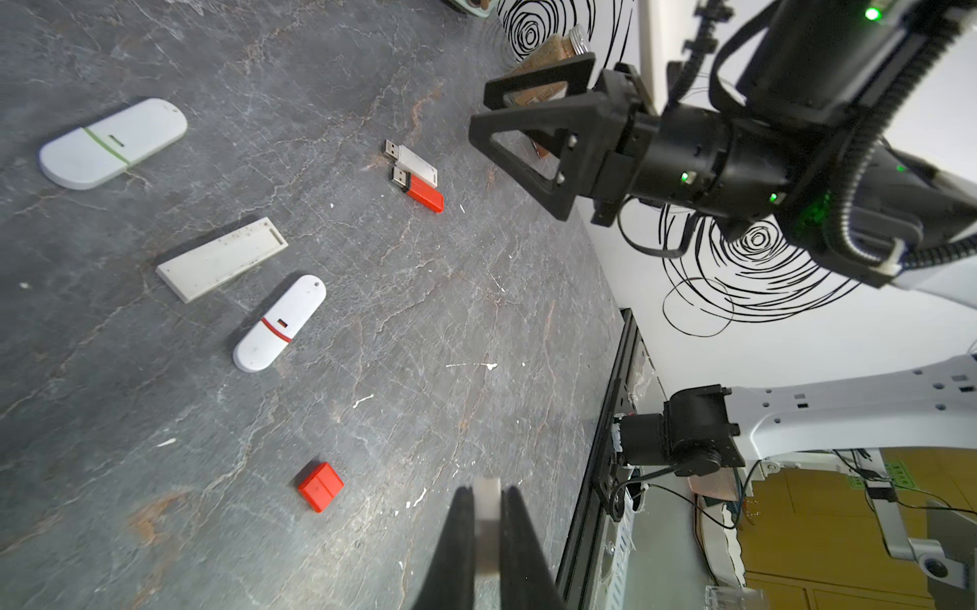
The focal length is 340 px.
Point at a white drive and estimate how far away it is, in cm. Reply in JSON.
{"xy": [266, 339], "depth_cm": 17.3}
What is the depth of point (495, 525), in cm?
7.9
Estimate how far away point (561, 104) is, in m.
0.186
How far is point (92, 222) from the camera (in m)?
0.141
